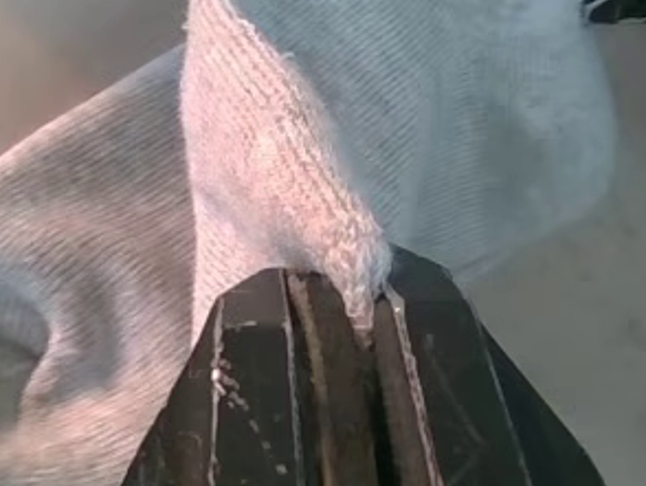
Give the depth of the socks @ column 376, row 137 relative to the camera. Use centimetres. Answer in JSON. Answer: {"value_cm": 12.1}
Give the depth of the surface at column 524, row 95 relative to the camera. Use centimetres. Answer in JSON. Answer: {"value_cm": 17.5}
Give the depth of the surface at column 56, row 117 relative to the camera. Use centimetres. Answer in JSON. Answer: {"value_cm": 15.0}
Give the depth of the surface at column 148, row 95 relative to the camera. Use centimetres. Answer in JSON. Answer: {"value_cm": 15.1}
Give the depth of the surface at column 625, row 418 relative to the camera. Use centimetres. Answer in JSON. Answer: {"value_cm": 19.6}
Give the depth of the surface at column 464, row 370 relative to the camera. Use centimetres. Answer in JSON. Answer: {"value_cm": 6.9}
